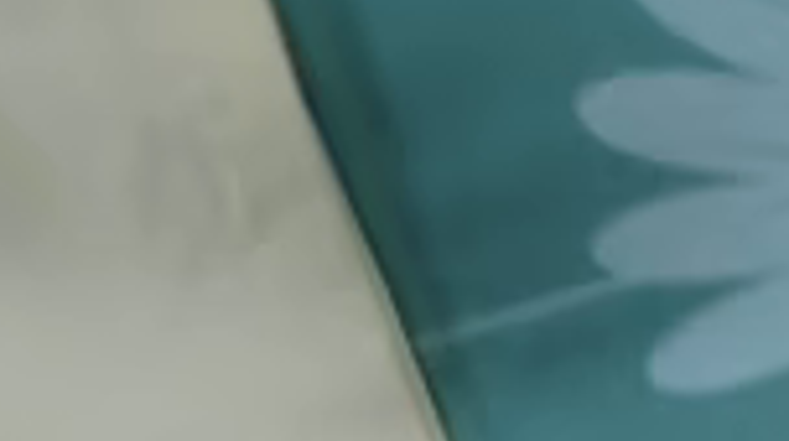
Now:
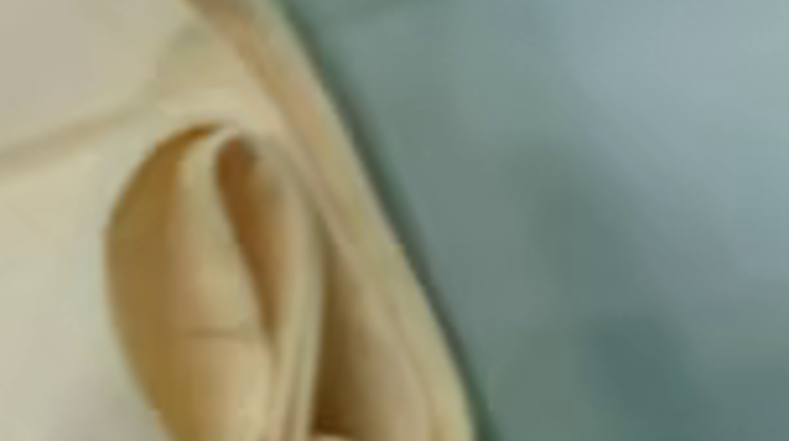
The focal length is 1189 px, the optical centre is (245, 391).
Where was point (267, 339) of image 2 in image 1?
out of view
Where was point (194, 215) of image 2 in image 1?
out of view
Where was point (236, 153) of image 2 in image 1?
out of view
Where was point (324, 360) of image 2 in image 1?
out of view
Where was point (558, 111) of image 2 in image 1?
out of view
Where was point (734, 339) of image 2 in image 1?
out of view
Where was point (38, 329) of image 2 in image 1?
out of view
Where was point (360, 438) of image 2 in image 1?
out of view
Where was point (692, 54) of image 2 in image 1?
out of view
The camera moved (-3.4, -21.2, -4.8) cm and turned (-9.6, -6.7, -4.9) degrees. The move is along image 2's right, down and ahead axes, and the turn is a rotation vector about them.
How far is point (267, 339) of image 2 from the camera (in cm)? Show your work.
Same point in image 1: out of view, so can't triangulate
Depth ≈ 18.6 cm
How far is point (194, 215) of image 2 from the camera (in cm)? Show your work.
Same point in image 1: out of view, so can't triangulate
Depth ≈ 18.5 cm
